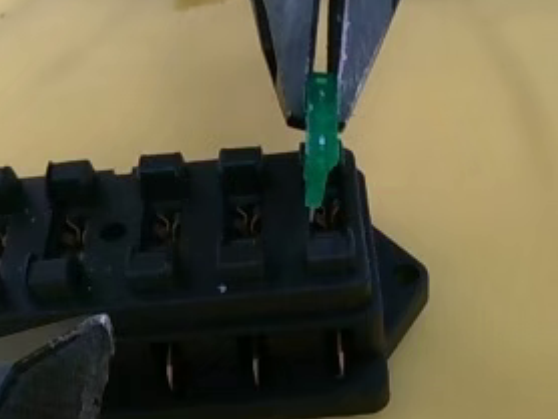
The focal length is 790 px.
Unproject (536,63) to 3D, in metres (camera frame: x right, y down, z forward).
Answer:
(0.070, -0.040, 0.214)

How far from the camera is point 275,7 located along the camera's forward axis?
0.13 meters

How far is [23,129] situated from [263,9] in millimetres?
102

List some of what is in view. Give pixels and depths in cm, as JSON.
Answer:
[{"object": "green fuse", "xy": [318, 155], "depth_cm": 13.4}]

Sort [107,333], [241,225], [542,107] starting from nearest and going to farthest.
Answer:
[107,333] → [241,225] → [542,107]

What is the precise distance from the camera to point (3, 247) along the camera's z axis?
0.503 feet

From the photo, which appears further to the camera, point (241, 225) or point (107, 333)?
point (241, 225)

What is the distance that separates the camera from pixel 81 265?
0.14 metres

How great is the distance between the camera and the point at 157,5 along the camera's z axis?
0.797 ft

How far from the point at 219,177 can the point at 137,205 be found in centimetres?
1.7

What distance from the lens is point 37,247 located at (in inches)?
5.85

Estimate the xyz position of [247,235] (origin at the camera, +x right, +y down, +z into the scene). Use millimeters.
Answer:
(-6, 5, 143)

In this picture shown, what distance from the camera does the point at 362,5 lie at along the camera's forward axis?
128 mm

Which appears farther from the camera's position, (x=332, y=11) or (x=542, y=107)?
(x=542, y=107)

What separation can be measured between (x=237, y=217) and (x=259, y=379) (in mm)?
30

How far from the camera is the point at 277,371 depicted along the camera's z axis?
14.4cm

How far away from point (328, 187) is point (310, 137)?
0.040 ft

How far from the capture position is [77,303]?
0.441 feet
